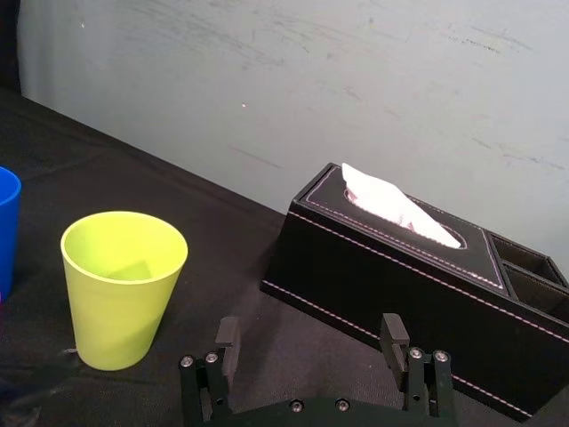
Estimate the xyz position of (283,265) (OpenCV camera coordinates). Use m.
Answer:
(-0.004, 0.039, 0.297)

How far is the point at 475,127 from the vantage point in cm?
55.8

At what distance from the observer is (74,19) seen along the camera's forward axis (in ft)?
2.43

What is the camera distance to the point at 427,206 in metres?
0.35

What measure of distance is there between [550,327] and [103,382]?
0.29 meters

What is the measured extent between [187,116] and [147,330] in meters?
0.61

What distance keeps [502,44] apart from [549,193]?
245 mm

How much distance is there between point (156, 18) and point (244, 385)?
0.71 m

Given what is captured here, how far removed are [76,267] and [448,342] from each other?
25.9 cm

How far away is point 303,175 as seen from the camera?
0.69m

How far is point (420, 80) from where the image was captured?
1.837 ft

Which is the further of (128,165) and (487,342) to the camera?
(128,165)

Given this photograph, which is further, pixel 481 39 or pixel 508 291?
pixel 481 39

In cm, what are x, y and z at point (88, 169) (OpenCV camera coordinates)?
(-22.9, -5.7, 39.9)

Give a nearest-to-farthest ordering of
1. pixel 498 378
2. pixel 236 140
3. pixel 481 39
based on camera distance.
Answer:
pixel 498 378 → pixel 481 39 → pixel 236 140

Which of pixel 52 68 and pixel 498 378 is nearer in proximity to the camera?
pixel 498 378

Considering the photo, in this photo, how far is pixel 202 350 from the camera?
24.5cm

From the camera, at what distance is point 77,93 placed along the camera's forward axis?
0.81 m

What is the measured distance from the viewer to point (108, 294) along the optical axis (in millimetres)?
169

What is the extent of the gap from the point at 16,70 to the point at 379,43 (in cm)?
72.6

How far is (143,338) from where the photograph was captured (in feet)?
0.67

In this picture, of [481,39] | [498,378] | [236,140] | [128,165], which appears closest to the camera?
[498,378]

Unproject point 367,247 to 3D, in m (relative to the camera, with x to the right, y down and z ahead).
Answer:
(0.060, 0.021, 0.263)
